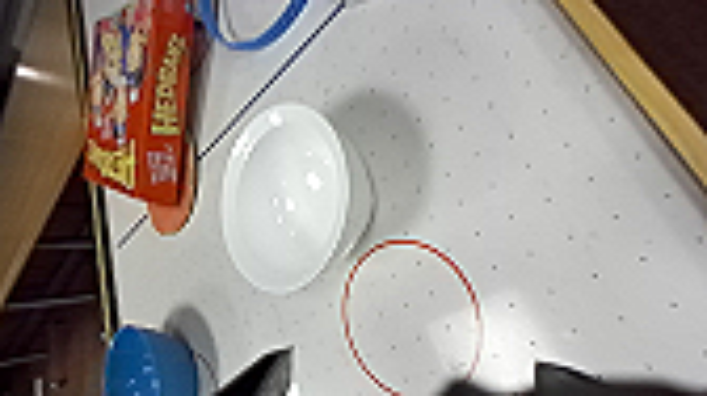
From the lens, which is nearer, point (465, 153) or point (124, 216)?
point (465, 153)

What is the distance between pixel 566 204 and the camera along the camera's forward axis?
225 millimetres

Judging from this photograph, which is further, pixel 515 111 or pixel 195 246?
pixel 195 246

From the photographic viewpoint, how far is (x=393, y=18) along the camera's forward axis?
1.037ft

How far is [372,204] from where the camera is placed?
0.312 m

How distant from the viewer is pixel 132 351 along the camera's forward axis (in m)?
0.491

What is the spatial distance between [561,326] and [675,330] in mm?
52

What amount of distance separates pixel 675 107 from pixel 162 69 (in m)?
0.494

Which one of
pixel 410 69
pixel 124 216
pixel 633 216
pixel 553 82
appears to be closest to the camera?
pixel 633 216

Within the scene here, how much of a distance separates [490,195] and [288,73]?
0.248 m

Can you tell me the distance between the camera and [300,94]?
14.88 inches

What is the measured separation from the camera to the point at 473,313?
10.12 inches

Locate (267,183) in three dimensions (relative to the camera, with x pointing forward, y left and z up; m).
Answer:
(0.344, 0.077, 0.013)

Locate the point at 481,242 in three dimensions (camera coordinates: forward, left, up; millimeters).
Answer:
(256, -87, -30)

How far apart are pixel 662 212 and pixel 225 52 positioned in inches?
18.66

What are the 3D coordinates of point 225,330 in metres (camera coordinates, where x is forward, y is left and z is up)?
(0.443, 0.149, -0.155)

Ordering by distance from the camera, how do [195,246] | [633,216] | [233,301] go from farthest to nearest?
[195,246], [233,301], [633,216]

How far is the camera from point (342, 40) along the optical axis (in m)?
0.350

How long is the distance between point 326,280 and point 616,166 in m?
0.235

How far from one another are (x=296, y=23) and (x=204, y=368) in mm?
415

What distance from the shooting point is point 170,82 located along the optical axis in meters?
0.473

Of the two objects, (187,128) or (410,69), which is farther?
(187,128)

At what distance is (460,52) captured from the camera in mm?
276
